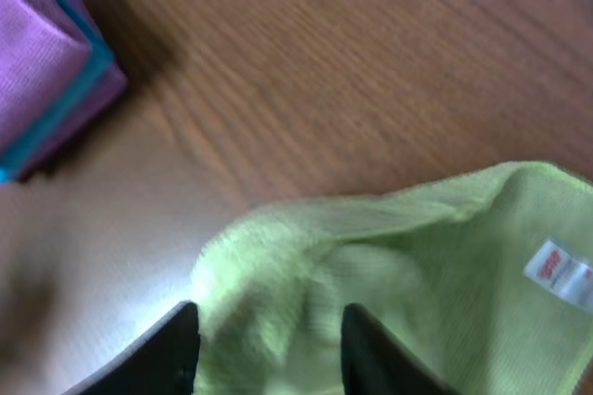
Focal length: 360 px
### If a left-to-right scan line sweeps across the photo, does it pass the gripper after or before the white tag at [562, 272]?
before

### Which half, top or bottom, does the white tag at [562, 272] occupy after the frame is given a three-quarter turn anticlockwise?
bottom

